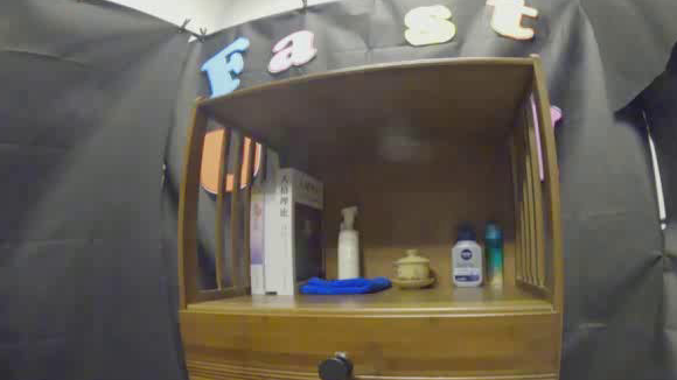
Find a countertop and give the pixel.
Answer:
(374, 303)

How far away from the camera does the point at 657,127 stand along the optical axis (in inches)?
31.11

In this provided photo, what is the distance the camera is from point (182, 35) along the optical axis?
5.146 feet

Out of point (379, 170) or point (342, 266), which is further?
point (379, 170)

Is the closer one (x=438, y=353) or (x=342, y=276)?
(x=438, y=353)

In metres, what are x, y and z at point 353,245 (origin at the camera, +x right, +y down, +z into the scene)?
(0.030, 0.132, 0.778)

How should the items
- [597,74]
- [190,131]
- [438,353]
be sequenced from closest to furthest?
[438,353]
[190,131]
[597,74]

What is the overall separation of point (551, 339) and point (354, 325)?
24.1 cm

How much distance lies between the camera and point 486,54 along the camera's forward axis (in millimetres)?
1184

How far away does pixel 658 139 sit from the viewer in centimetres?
78.4

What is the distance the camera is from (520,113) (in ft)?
1.940

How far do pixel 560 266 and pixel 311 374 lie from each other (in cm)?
35.3

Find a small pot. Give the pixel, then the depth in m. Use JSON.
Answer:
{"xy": [412, 271], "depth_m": 0.692}

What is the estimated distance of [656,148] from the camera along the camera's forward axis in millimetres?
800

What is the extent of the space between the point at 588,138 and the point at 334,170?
75.6cm

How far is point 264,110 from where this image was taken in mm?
678

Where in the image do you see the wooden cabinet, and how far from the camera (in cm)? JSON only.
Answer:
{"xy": [374, 360], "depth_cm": 41.0}

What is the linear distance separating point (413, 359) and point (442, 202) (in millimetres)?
458

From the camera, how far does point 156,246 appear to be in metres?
1.311

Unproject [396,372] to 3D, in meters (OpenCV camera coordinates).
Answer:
(0.062, 0.249, 0.397)
